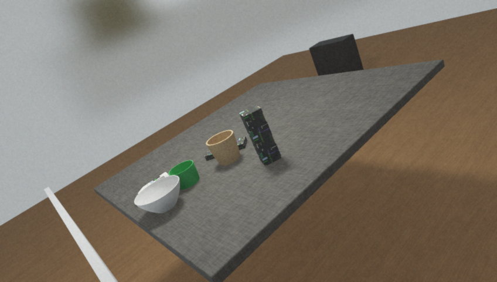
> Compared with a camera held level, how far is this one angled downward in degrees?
20
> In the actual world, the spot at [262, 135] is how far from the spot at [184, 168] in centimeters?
34.7
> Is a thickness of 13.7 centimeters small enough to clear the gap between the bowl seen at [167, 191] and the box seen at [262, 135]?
Yes
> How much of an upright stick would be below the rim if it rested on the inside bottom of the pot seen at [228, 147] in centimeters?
8.6
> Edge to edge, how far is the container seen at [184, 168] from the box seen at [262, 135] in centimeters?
22.3
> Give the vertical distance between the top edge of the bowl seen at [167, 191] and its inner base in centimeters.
5.9
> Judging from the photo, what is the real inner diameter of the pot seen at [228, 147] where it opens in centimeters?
9.5
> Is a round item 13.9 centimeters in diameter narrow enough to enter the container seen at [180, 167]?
No
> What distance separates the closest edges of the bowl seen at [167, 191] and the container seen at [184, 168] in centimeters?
0.7
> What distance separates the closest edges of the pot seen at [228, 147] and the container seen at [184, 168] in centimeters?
6.9
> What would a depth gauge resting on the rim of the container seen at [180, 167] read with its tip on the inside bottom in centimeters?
5.6
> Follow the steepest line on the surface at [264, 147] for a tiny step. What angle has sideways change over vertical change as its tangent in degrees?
0
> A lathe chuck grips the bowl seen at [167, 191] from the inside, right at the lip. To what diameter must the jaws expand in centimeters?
14.9
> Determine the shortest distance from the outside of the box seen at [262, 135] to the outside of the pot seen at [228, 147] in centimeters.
10.2
